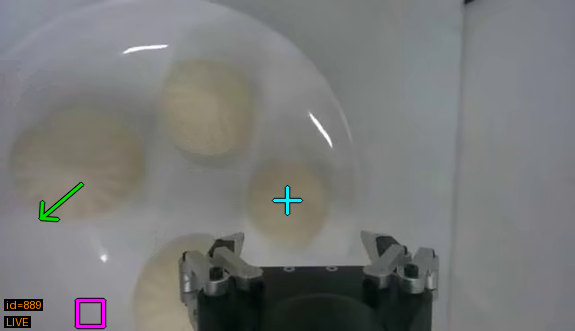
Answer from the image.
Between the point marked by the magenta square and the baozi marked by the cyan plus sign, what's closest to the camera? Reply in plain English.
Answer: Closer: the point marked by the magenta square
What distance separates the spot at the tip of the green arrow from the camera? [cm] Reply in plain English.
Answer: Somewhere near 21.6 cm.
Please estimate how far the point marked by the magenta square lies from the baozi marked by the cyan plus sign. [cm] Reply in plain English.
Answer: Best guess: 18.8 cm.
